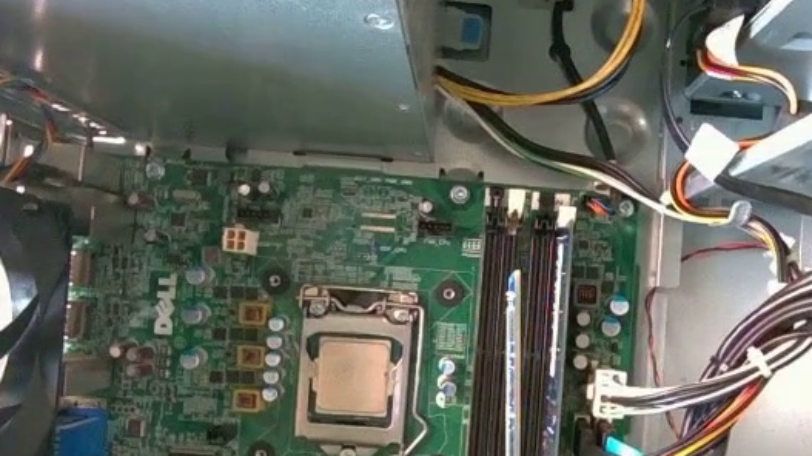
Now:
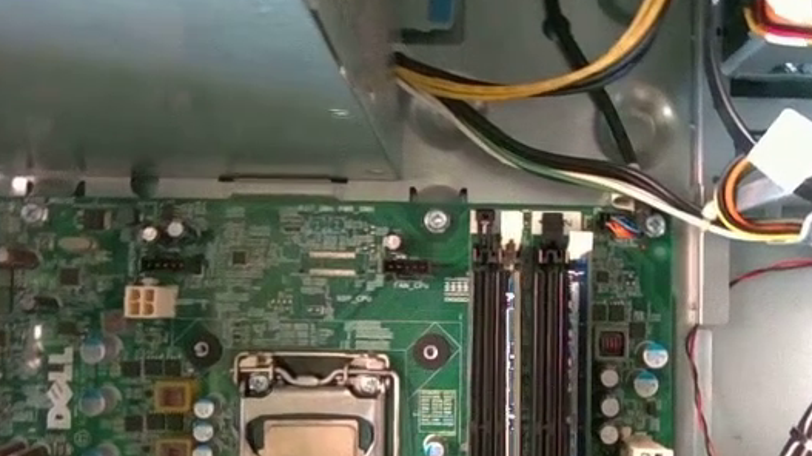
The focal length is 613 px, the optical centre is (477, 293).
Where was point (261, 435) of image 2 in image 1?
[317, 347]
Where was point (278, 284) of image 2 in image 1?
[336, 235]
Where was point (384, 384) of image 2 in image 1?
[412, 315]
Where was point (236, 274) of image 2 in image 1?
[304, 226]
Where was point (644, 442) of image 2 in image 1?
[606, 368]
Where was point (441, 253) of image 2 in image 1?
[461, 219]
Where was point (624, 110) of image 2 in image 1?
[609, 119]
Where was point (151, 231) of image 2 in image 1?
[246, 188]
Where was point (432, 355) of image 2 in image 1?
[449, 296]
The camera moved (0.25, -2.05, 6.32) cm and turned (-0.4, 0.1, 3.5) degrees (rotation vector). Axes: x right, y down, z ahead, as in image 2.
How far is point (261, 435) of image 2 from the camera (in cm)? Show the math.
Match in image 1: (317, 347)
Lens distortion: small
Without the rotation = (317, 347) rotated by (0.4, -0.1, -3.5) degrees = (319, 352)
Disparity in y = 352 - 435 = -83 px
Pixels from centre = 352 - 293 = 59 px
Depth = (focal length × move down - pixels from centre × move ahead) / disparity = (613 × (-2.05) - 59 × 6.32) / (-83) = (-1256.65 - 372.88) / (-83) = -1629.53 / (-83) = 19.6 cm
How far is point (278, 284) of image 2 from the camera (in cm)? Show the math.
Match in image 1: (336, 235)
Lens distortion: small
Without the rotation = (336, 235) rotated by (0.4, -0.1, -3.5) degrees = (331, 239)
Disparity in x = 331 - 278 = 53 px
Pixels from centre = 331 - 477 = -146 px
Depth = (focal length × move right - pixels from centre × move ahead) / disparity = (613 × 0.25 - (-146) × 6.32) / 53 = (153.25 - (-922.72)) / 53 = 1075.97 / 53 = 20.3 cm
